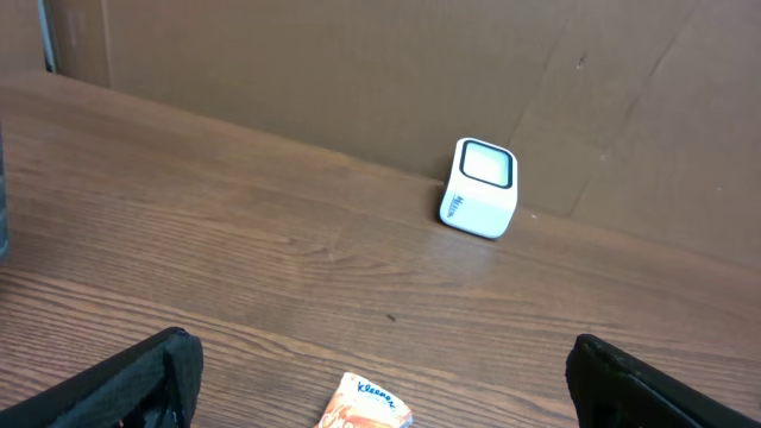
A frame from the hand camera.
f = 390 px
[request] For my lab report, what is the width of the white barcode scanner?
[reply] about 8.9 cm
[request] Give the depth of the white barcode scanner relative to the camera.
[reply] about 48.4 cm
